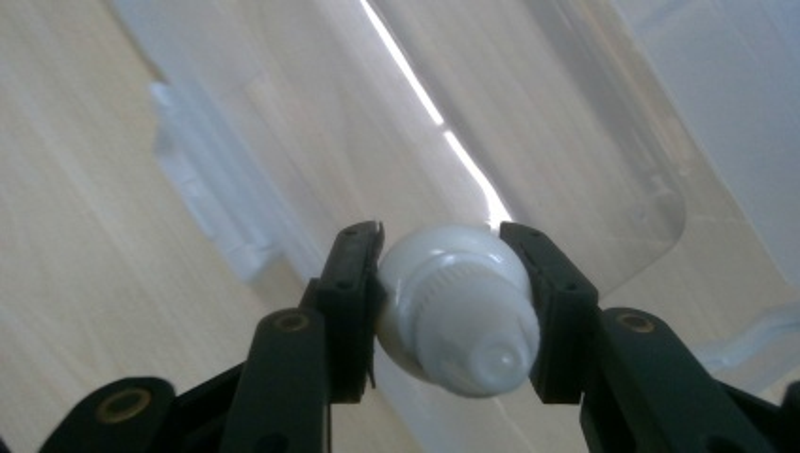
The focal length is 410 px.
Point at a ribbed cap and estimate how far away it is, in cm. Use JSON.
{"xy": [457, 314], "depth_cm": 6.9}
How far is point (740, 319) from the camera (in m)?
0.24
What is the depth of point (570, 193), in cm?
23.3
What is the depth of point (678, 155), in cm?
23.5
